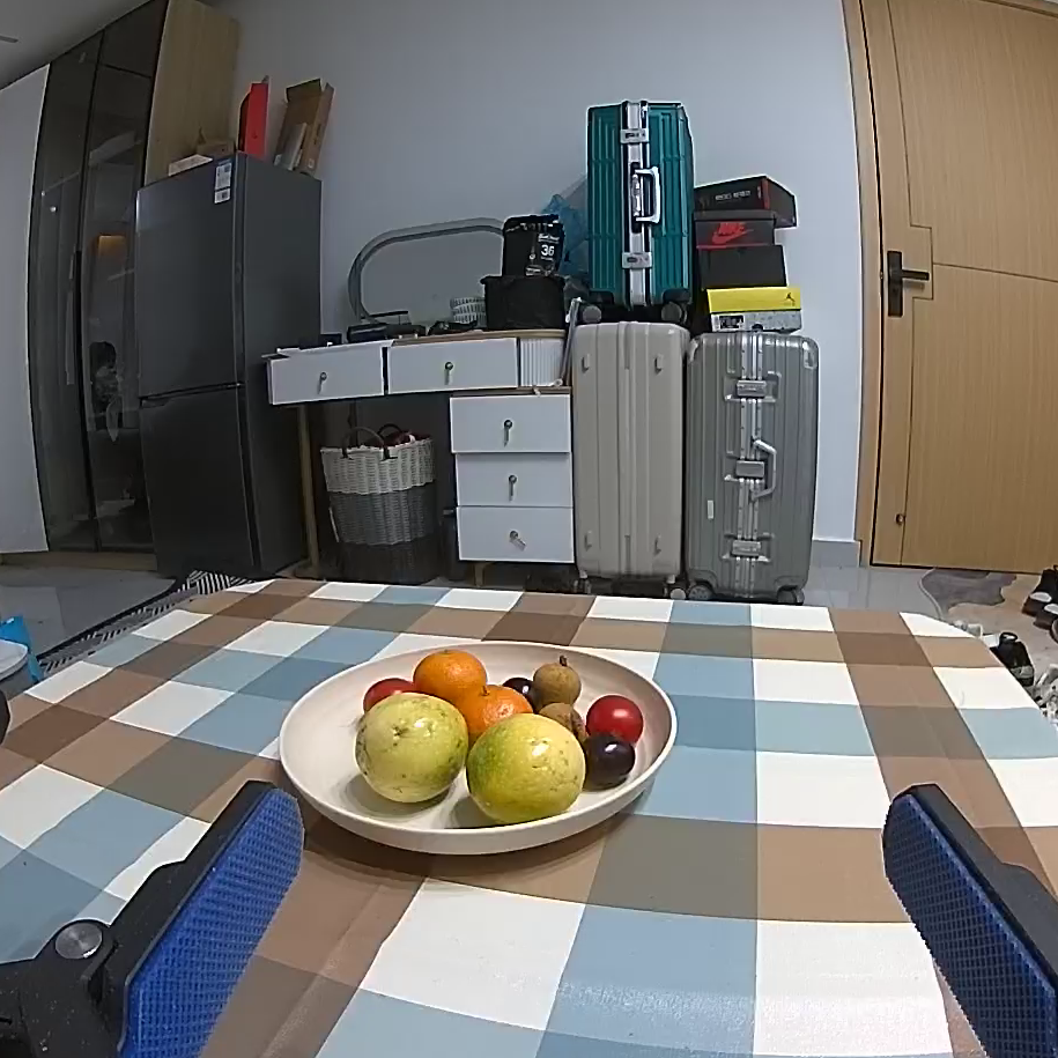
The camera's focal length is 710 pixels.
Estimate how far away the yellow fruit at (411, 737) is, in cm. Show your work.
Real size ≈ 5.2 cm
Edge pixels: (382, 799), (432, 695)
Size in pixels = √((432 − 382)² + (799 − 695)²) = 115 px
Distance from the camera = focal length × real size ÷ size in pixels = 710 × 5.2 ÷ 115 = 32.1 cm
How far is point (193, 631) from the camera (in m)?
0.530
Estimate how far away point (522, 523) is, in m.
2.046
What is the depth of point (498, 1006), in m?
0.207
